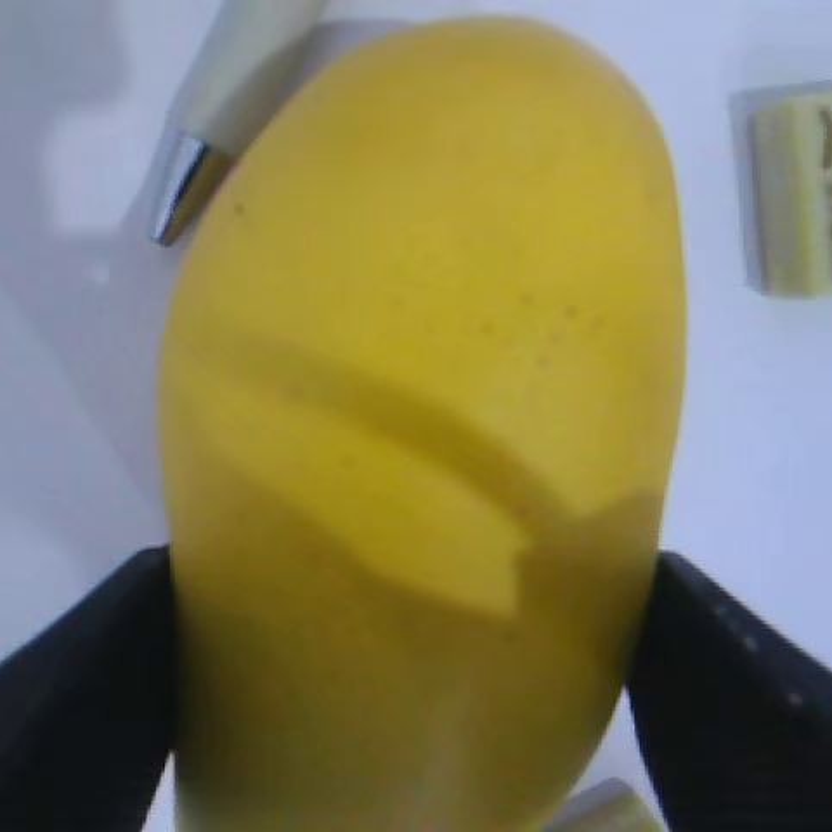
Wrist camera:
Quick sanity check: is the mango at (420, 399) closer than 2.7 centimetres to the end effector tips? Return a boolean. false
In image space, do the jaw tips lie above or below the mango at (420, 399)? below
